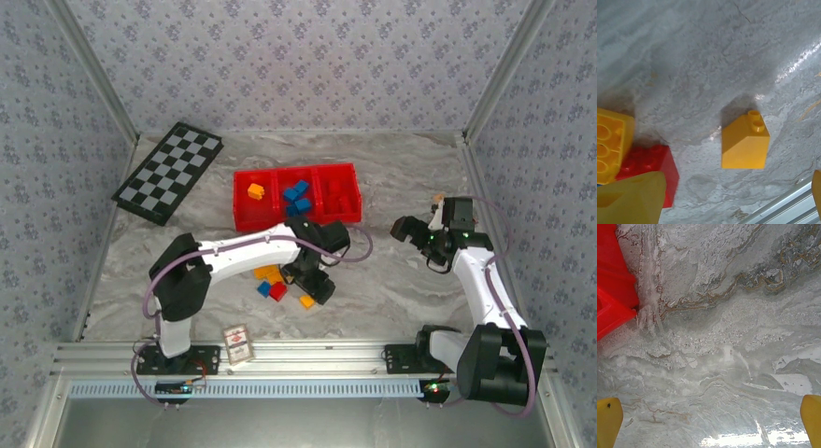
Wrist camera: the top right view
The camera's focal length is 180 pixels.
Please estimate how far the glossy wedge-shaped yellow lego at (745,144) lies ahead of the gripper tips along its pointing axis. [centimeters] Roughly 3.3 cm ahead of the tips.
